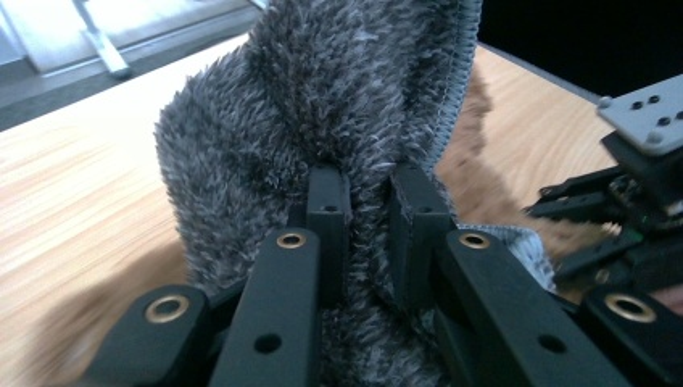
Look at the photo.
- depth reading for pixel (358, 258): 10.3 centimeters.
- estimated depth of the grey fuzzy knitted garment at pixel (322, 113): 10.2 centimeters.
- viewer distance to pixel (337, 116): 10.1 centimeters.
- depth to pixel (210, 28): 164.7 centimeters.
